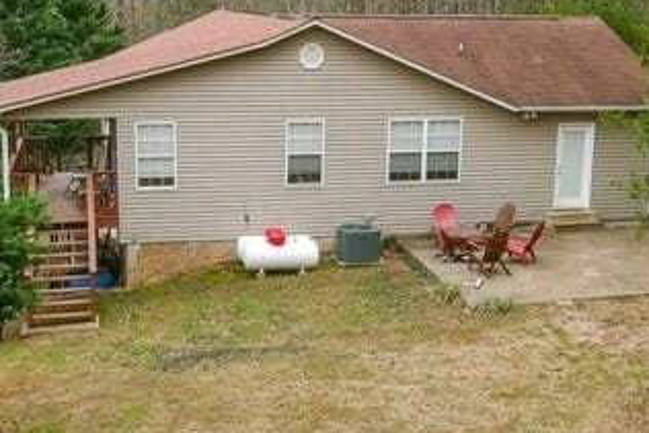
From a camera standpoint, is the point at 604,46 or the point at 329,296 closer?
the point at 329,296

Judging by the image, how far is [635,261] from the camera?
15.5 metres

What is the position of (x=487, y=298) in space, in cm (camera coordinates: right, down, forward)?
(242, 122, 1363)

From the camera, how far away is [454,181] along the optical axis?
17.3 m

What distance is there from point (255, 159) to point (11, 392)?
6.42 m

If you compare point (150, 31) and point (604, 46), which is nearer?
point (604, 46)

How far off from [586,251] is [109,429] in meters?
9.54

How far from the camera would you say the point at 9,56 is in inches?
1130

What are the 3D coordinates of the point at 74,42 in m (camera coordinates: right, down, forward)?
(-8.66, -6.06, 31.24)

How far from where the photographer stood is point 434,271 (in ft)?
49.4

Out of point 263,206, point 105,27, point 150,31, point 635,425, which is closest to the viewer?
point 635,425

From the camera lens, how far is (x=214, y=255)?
53.9ft

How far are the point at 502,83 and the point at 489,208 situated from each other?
244 centimetres

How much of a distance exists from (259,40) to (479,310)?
6155mm

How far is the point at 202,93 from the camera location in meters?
15.9

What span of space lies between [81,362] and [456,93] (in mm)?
8538

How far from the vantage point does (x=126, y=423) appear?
10090 millimetres

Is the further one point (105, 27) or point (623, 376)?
point (105, 27)

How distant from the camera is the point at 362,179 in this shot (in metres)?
16.9

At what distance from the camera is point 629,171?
18.0 m

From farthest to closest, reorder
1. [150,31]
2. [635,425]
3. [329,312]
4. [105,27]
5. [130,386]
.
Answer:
[150,31]
[105,27]
[329,312]
[130,386]
[635,425]

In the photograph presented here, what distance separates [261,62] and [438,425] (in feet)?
27.6

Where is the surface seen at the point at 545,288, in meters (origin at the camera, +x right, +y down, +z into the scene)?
(3.39, 1.10, 14.12)
